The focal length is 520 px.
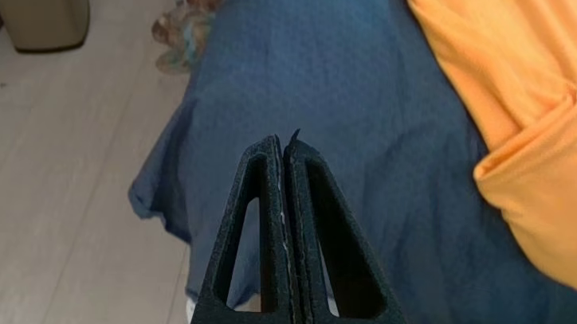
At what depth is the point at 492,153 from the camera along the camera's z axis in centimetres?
36.7

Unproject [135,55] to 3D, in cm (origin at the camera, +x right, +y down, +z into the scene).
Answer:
(-37.3, -25.9, 122.7)

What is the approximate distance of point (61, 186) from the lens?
1.017 metres

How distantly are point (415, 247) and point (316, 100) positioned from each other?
0.142 metres

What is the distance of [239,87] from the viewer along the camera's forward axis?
0.385 meters

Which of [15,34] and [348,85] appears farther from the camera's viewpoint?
[15,34]

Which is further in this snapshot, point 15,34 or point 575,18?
point 15,34

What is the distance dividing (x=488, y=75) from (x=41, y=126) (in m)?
0.998

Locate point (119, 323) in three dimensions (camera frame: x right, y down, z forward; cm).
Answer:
(-29.6, 28.3, 87.7)

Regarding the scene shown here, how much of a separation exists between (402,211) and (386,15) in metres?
0.145

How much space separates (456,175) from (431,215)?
1.41 inches

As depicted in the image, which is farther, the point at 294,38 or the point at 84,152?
the point at 84,152

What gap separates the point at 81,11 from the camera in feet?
3.958

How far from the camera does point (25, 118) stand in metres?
1.103

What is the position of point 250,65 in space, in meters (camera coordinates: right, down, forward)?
(-0.029, -0.072, 0.386)

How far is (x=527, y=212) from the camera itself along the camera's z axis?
0.378 metres

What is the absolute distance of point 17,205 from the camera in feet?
3.236

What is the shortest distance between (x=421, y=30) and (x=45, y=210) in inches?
33.57

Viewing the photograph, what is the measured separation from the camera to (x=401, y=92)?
360mm

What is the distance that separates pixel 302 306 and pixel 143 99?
1133mm

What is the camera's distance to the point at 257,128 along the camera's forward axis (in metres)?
0.384
